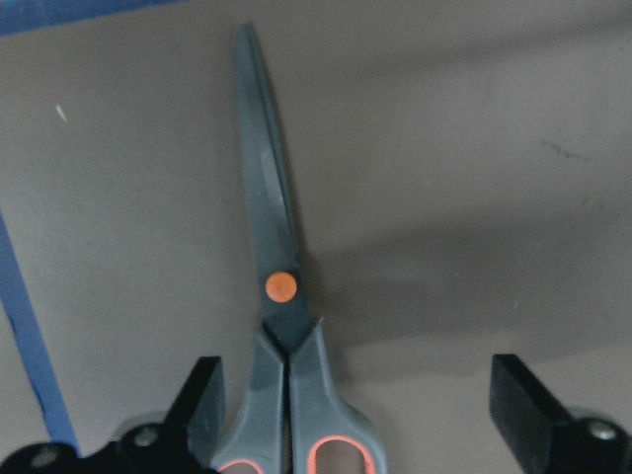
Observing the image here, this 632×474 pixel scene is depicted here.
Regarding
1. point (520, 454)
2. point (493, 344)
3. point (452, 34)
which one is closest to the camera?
point (520, 454)

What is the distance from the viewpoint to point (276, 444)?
156 mm

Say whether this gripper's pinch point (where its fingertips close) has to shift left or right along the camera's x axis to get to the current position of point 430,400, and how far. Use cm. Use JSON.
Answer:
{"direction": "right", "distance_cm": 3.0}

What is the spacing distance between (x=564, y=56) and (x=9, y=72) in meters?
0.183

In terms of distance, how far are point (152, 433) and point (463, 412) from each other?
11.8cm

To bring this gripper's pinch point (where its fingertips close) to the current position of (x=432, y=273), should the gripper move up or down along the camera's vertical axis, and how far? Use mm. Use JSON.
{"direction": "up", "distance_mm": 45}

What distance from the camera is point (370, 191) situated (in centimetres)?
15.7

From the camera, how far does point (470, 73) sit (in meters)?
0.149

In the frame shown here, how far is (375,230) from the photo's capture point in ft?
0.525

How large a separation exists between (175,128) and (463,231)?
0.345 feet

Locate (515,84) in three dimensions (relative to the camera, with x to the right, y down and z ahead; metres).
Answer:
(0.064, -0.050, 0.150)

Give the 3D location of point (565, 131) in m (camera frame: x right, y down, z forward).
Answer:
(0.082, -0.035, 0.153)

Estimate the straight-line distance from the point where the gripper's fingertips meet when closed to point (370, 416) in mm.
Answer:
19

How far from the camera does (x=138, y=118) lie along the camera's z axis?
0.154 meters

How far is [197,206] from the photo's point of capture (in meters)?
0.159

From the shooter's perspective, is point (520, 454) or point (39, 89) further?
point (39, 89)

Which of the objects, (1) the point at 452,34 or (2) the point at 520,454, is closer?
(2) the point at 520,454

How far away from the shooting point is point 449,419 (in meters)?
0.174

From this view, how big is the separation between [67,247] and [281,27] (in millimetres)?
107

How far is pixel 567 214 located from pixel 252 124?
0.369 feet

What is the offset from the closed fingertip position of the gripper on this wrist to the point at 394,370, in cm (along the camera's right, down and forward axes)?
(1.6, -0.8, 1.0)

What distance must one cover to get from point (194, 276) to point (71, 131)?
6.4 cm

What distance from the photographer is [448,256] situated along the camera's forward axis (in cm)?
16.2

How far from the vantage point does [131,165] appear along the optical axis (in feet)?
0.514

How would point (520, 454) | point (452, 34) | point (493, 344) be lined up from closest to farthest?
1. point (520, 454)
2. point (452, 34)
3. point (493, 344)

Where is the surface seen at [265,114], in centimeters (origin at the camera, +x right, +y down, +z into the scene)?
(-1.8, -4.0, 15.0)

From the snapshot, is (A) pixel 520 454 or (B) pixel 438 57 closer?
(A) pixel 520 454
